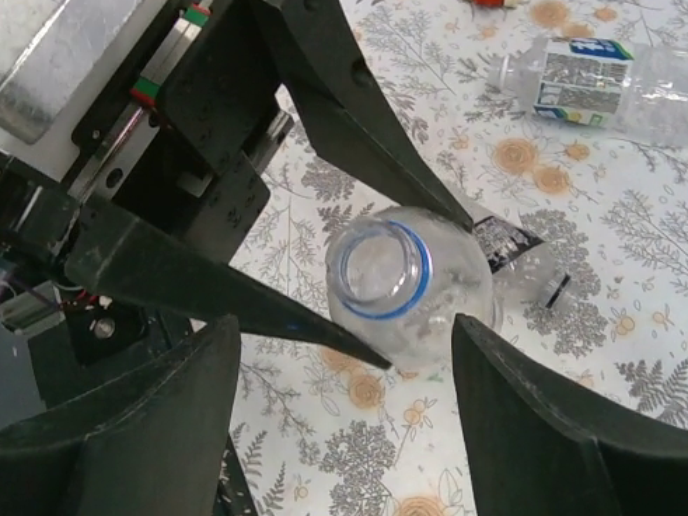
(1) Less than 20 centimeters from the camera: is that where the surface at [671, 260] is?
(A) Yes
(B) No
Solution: (B) No
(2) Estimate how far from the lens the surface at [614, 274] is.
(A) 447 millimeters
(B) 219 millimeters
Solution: (A) 447 millimeters
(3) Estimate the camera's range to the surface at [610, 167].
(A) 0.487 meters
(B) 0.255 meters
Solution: (A) 0.487 meters
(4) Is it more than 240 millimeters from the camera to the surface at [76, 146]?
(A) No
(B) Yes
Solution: (A) No
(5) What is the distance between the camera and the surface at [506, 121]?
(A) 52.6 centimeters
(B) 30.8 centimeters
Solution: (A) 52.6 centimeters
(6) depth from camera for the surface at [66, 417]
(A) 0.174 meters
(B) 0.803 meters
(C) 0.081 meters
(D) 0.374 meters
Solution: (C) 0.081 meters
